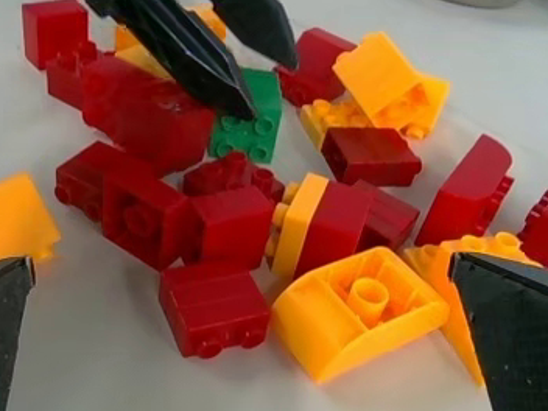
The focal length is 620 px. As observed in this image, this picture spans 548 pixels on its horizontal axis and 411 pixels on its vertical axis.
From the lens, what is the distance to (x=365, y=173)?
294mm

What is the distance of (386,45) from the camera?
0.315 metres

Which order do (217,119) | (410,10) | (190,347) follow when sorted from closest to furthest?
(190,347) < (217,119) < (410,10)

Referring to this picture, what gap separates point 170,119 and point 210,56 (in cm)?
3.1

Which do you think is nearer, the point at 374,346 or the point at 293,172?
the point at 374,346

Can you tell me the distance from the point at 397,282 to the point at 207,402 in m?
0.079

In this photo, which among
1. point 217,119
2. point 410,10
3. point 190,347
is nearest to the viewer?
point 190,347

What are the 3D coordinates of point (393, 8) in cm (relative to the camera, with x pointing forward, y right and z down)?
(51.0, 9.5, -15.9)

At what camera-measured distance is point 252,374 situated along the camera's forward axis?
211 mm

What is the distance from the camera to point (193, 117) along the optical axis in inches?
10.32

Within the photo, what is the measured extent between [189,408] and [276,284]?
6.0 cm

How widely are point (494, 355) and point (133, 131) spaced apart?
0.678 feet

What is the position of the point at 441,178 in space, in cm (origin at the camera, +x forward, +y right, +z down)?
(32.4, 8.5, -1.4)

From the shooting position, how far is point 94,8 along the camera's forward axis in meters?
0.259

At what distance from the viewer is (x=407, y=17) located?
0.496 meters

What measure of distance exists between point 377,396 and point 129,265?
4.11 inches

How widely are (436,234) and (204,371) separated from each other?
0.120 meters

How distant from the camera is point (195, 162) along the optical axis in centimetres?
28.2

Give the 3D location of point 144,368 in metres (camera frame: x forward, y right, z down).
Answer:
(0.205, -0.044, 0.056)

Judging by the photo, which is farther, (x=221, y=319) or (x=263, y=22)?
(x=263, y=22)

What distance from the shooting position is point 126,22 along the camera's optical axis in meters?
0.255

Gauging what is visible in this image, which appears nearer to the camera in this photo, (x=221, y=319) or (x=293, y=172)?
(x=221, y=319)

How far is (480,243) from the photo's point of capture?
0.771ft
